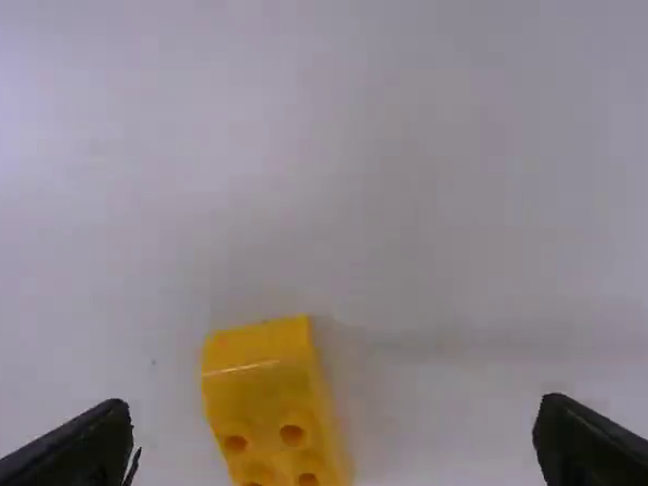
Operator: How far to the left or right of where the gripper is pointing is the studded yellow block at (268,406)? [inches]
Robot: About 0.7 in to the left.
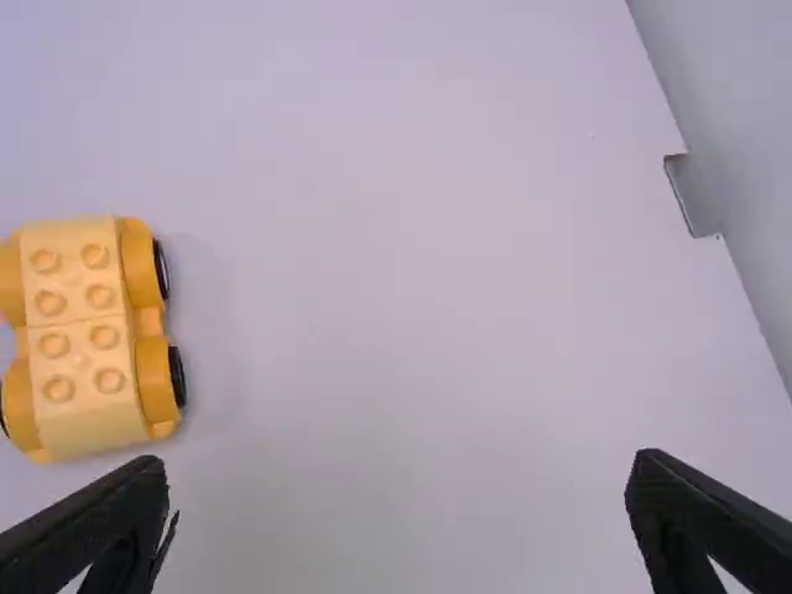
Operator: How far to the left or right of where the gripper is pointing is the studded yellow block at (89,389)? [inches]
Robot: About 4.3 in to the left.
